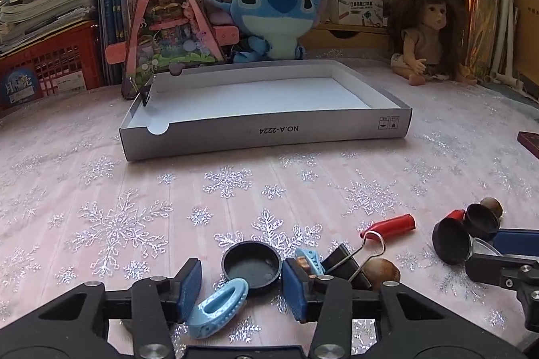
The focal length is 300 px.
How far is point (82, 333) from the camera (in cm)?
6.0
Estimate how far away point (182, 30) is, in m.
0.425
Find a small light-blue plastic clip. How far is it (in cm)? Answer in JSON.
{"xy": [215, 311], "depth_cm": 13.6}
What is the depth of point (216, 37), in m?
0.458
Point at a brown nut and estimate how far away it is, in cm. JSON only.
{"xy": [378, 270], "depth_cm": 14.9}
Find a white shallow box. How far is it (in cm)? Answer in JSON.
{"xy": [262, 103], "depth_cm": 37.6}
